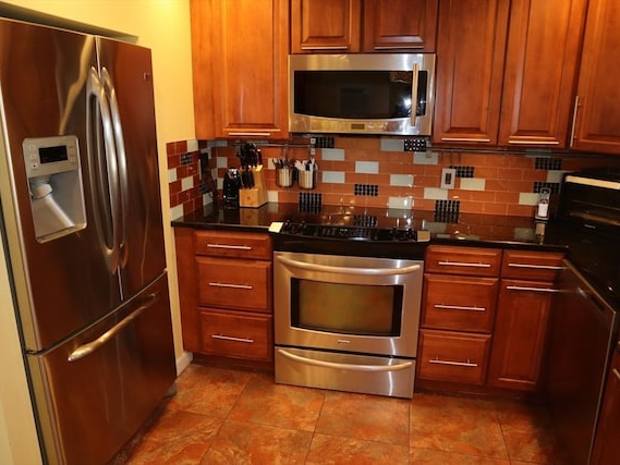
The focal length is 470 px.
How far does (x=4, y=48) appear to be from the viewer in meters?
1.34

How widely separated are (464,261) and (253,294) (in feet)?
3.66

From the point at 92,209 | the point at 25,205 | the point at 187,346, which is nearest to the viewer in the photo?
the point at 25,205

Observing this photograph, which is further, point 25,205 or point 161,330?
point 161,330

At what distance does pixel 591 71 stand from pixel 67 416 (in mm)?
2661

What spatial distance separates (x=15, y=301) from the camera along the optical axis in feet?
5.02

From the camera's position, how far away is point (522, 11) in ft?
7.47

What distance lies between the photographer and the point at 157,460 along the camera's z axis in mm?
2076

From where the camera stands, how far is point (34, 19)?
5.38 feet

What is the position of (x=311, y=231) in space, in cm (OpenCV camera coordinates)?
(1, -1, 242)

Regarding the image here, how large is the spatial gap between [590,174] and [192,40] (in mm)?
2226

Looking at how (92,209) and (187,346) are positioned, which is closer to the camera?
(92,209)

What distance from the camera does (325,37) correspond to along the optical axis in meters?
2.44

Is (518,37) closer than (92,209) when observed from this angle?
No

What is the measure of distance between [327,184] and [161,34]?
127cm

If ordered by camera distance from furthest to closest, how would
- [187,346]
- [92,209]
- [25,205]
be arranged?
1. [187,346]
2. [92,209]
3. [25,205]

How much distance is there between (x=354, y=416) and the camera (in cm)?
239

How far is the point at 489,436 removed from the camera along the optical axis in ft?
7.45

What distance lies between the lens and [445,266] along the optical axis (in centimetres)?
234

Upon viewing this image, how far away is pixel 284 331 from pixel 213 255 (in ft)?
1.88

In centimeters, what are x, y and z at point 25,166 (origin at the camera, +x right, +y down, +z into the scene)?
(-88, -21, 143)

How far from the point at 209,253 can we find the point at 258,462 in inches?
42.3

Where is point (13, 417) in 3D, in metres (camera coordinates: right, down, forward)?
(-0.99, 0.62, 1.55)
